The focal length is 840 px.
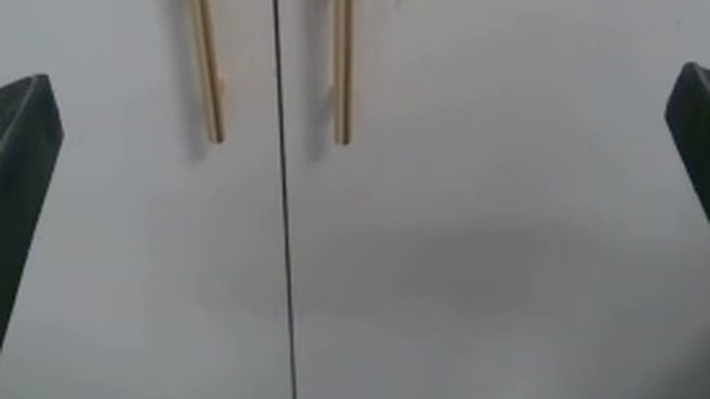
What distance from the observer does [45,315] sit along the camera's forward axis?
0.656 m

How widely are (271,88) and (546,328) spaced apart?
0.332 meters

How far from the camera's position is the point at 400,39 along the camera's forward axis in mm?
466

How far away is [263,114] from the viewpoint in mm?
503

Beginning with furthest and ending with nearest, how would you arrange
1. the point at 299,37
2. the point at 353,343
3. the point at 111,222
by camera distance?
the point at 353,343 → the point at 111,222 → the point at 299,37

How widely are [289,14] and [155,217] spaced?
194 mm

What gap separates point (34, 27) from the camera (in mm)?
448

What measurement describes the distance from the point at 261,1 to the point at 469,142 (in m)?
0.165

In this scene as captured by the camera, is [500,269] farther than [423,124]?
Yes

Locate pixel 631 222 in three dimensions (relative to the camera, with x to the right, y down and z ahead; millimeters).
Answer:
(192, 15, 595)

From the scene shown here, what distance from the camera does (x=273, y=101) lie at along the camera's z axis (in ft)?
1.624

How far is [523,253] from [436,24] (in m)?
0.222

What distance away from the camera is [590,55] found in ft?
1.580

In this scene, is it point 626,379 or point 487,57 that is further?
point 626,379

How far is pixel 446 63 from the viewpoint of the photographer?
47.9 centimetres

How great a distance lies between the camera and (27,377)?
2.377ft

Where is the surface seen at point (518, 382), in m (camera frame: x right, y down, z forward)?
(0.142, 0.158, 0.753)

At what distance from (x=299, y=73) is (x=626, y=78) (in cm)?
19.1

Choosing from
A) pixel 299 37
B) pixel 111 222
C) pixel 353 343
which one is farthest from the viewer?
pixel 353 343

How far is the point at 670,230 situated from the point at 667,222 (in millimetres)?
10

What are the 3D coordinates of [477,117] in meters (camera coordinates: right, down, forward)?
(0.074, -0.051, 0.514)

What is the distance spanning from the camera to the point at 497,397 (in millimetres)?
774
